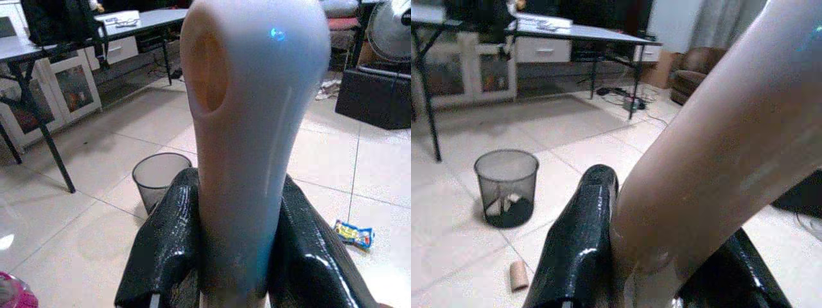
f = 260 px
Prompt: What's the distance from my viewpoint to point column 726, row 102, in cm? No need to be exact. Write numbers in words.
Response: six centimetres

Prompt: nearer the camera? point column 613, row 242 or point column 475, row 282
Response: point column 613, row 242

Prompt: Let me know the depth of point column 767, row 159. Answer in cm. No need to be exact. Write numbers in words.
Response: six centimetres

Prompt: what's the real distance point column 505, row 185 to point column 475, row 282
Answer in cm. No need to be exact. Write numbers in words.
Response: thirty-two centimetres

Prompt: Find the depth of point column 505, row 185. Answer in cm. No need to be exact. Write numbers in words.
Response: ninety-three centimetres

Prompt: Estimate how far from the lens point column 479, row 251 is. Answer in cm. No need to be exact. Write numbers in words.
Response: ninety-four centimetres

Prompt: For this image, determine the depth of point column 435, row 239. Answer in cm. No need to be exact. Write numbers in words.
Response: ninety-five centimetres

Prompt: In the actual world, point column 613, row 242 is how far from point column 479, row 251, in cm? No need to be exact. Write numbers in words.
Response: one hundred six centimetres

